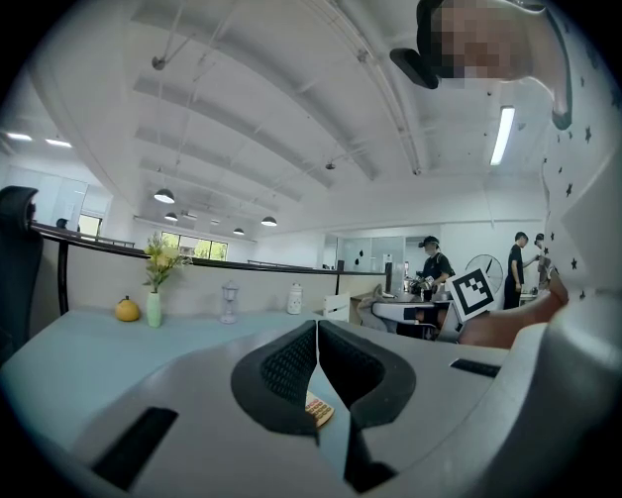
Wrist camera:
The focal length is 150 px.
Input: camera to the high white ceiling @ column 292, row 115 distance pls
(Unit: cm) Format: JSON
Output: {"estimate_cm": 221}
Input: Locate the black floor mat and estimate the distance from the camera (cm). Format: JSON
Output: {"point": null, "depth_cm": null}
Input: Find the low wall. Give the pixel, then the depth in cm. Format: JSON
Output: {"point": [244, 288], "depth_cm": 76}
